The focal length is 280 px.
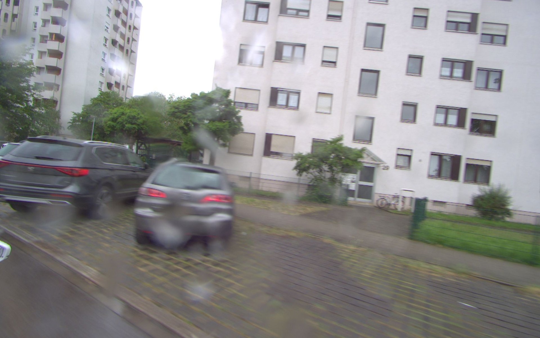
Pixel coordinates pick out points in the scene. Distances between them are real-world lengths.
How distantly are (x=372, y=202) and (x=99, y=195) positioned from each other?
48.4 ft

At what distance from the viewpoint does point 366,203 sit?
16869 mm

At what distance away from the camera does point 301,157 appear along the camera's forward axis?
50.8ft

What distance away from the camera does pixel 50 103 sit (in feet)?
142

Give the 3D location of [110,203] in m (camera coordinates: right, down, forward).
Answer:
(-3.73, 0.60, 6.45)

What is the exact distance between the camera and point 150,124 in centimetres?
1783

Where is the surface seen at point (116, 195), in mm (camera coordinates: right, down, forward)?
(-3683, 418, 6591)

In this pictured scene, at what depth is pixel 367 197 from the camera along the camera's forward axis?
55.5 feet

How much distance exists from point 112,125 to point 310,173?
41.0 ft

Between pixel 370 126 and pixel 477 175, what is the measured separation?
7.12 metres

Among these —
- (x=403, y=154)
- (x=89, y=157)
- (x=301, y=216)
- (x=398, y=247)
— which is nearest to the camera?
(x=89, y=157)

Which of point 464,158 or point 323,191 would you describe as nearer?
point 323,191

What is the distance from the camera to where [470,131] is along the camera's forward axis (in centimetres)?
1740

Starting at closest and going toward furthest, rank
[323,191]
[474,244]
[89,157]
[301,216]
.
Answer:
[89,157] < [474,244] < [301,216] < [323,191]

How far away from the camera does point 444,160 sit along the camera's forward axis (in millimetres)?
17062

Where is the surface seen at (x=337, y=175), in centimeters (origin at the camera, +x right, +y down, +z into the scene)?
(344, -4, 1429)

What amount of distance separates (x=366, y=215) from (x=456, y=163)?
8649 mm

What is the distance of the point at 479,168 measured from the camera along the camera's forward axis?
17.5 m

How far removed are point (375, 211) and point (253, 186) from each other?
7669 mm

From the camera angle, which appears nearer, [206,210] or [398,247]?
[206,210]

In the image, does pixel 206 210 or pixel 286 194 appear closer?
pixel 206 210

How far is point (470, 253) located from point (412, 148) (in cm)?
1101

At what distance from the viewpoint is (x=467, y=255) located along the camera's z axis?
6587 millimetres
